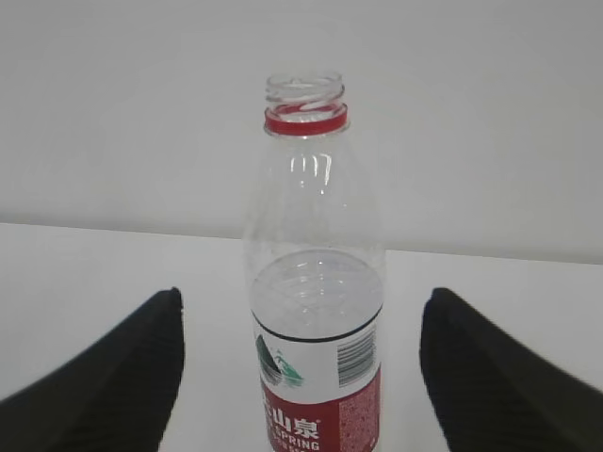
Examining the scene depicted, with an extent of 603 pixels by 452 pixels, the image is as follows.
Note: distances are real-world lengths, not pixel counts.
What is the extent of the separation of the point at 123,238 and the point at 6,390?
19.5 centimetres

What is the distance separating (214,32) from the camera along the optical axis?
0.396 metres

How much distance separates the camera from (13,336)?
1.225ft

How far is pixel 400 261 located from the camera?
438 millimetres

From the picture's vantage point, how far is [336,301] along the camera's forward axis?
192mm

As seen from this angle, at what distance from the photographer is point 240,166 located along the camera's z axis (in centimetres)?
45.7

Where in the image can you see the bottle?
(316, 312)

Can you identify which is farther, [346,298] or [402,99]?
[402,99]

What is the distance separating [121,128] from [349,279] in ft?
1.155

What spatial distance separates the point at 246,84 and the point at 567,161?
0.932 ft

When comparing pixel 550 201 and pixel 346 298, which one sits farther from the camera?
pixel 550 201

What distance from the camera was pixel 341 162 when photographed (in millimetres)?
435

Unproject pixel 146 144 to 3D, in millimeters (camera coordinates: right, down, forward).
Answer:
(-158, -65, 465)

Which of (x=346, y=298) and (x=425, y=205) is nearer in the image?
(x=346, y=298)

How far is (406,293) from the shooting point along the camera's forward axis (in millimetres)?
396

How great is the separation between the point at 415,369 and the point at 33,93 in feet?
1.422

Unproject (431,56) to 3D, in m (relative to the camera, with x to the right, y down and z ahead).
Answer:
(0.103, -0.123, 0.372)

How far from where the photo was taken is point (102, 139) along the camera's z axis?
1.550 feet
